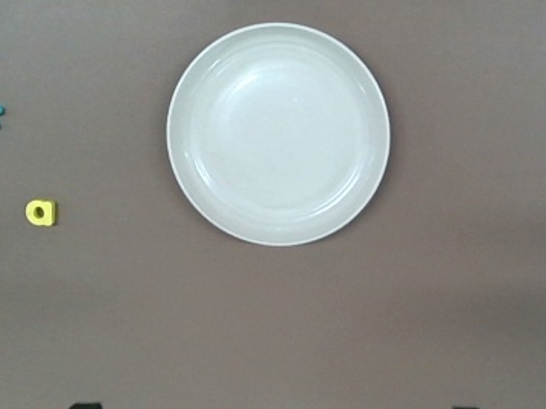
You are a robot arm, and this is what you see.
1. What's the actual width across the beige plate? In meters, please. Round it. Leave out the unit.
0.20
